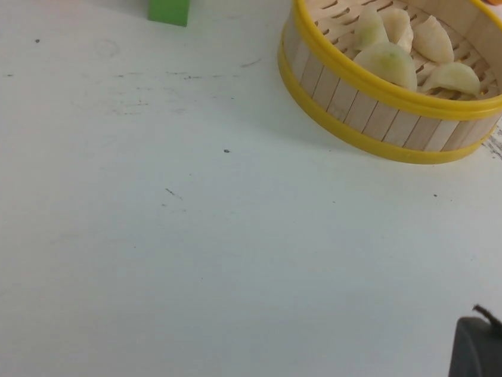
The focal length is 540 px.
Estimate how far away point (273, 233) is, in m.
0.375
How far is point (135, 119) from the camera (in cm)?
40.6
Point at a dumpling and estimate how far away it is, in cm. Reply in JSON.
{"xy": [433, 45], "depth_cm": 50.5}
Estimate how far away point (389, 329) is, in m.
0.351
